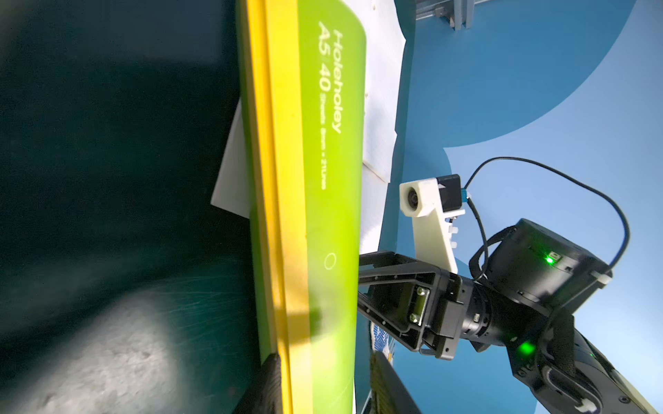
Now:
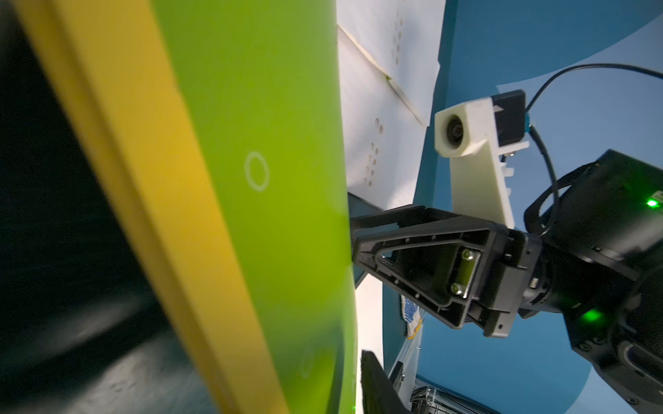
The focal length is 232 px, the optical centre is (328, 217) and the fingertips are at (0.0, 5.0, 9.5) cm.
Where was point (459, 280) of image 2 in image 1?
[415, 311]
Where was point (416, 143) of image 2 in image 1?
[380, 196]
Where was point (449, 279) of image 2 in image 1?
[408, 311]
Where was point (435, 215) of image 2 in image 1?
[400, 260]
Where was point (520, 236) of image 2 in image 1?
[458, 278]
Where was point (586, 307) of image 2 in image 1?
[521, 340]
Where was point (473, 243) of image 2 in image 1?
[424, 282]
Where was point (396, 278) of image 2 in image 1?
[368, 308]
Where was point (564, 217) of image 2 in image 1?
[496, 267]
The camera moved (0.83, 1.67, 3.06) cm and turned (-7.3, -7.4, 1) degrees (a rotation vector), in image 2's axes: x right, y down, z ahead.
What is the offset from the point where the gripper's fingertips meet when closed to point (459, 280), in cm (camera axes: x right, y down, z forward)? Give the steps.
Same point in image 1: (415, 311)
Lens distortion: small, but non-square pixels can throw off triangulation
Estimated depth ≈ 14.4 cm
Right of the camera ≈ 8.1 cm
Down from the camera ≈ 3.6 cm
Offset = (right, down, depth) - fingertips = (8.1, 3.6, 14.4) - (0.0, 5.0, 9.5) = (8.1, -1.4, 4.9) cm
Would the fingertips close on that exact spot? no
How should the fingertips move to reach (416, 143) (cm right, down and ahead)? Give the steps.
Same point in image 1: (380, 196)
Lens distortion: small, but non-square pixels can throw off triangulation
Estimated depth ≈ 29.5 cm
Right of the camera ≈ 11.3 cm
Down from the camera ≈ -8.9 cm
Offset = (right, down, depth) - fingertips = (11.3, -8.9, 29.5) - (0.0, 5.0, 9.5) = (11.3, -13.9, 20.0) cm
Would the fingertips close on that exact spot? no
